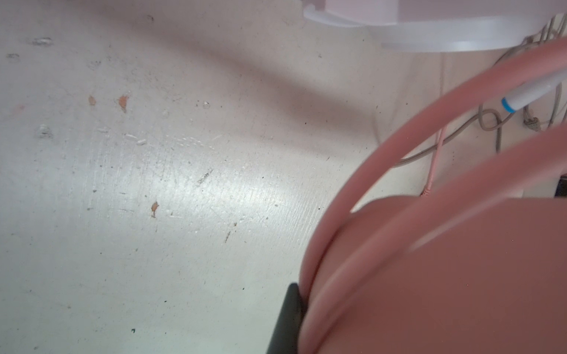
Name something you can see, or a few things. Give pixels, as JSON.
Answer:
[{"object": "ear cup", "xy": [505, 286]}]

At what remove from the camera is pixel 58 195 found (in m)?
0.14

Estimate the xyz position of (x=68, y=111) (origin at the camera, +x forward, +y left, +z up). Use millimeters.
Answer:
(126, 102, 30)

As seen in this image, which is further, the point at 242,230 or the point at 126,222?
the point at 242,230

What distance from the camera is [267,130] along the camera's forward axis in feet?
0.56

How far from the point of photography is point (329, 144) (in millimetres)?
199

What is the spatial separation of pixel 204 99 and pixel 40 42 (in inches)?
2.67

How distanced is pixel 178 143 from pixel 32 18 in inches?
2.92

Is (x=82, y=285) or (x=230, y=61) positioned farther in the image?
(x=82, y=285)

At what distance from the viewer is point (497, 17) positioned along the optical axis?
8.6cm

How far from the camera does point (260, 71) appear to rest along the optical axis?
5.93 inches

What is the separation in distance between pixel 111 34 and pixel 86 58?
0.050 ft

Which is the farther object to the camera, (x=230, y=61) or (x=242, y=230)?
(x=242, y=230)

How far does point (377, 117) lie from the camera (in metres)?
0.21

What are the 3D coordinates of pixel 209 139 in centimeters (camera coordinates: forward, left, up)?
(15.9, 4.5, 2.2)

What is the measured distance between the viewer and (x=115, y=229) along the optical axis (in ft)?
0.53

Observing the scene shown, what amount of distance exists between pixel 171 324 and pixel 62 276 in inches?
3.53

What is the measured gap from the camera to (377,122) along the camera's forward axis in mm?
209
